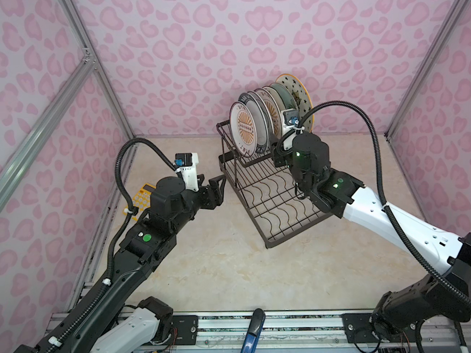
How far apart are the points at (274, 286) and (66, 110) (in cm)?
81.0
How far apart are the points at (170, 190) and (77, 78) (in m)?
0.59
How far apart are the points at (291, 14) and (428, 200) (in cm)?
84.4
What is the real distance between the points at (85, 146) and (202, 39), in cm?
55.3
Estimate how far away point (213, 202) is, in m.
0.64
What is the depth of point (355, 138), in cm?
122.3
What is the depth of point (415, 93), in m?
1.06
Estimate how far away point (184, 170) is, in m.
0.62
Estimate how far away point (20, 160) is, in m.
0.64
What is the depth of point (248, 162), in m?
0.82
